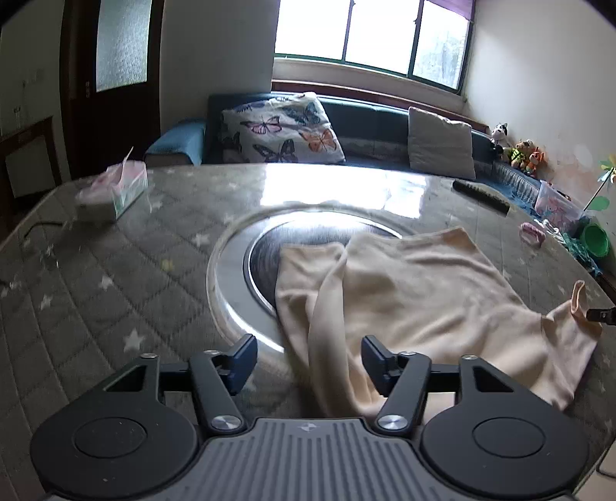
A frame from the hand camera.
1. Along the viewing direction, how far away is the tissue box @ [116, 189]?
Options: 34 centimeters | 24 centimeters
34 centimeters
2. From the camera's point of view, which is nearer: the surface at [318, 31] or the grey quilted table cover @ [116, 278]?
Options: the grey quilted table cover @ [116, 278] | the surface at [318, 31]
the grey quilted table cover @ [116, 278]
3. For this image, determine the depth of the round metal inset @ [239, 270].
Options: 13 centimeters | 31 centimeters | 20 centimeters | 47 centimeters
31 centimeters
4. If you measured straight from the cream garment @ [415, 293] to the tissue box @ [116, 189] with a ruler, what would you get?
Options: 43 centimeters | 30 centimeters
43 centimeters
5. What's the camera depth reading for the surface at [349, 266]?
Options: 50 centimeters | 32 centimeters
32 centimeters
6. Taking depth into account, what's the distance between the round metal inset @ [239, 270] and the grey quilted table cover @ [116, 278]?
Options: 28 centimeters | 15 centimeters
15 centimeters
